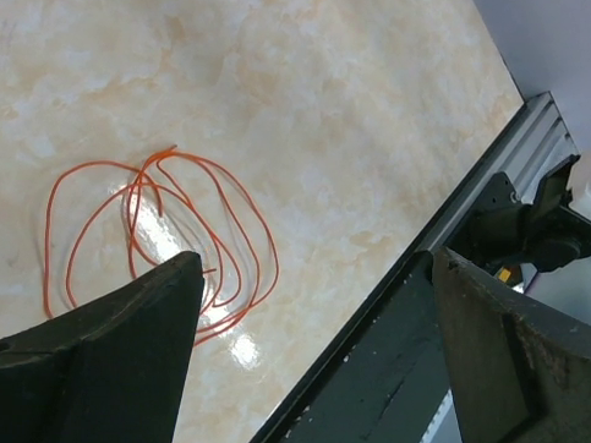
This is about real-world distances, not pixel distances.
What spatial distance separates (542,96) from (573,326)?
28.54 inches

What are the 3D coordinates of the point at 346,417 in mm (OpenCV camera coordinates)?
(43, 162, 399)

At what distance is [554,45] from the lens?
0.654 metres

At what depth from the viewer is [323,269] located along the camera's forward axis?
0.411m

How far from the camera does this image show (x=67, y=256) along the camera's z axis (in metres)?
0.298

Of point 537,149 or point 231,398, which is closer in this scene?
point 231,398

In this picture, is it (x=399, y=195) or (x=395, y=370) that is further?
(x=399, y=195)

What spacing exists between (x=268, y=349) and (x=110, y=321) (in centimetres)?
29.0

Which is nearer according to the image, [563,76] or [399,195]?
[399,195]

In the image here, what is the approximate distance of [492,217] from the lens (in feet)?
1.657

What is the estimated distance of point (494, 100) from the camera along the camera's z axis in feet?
2.005

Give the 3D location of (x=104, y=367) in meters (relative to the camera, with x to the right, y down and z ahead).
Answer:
(-0.033, 0.025, 0.085)

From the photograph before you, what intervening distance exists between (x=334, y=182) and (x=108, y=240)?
202mm

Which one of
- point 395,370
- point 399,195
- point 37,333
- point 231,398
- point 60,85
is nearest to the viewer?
point 37,333

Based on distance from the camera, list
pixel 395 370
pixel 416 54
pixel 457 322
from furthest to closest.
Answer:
pixel 416 54
pixel 395 370
pixel 457 322

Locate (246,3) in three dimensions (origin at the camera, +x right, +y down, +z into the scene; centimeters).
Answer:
(-4.2, -18.7, 40.2)

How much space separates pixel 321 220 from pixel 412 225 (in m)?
0.119

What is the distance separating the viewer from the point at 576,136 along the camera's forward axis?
715 mm

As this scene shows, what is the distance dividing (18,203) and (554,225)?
41.5 cm

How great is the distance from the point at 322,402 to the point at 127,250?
196 mm

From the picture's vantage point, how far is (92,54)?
1.055ft

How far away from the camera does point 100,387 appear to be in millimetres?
84

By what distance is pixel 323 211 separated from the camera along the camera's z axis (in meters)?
0.419
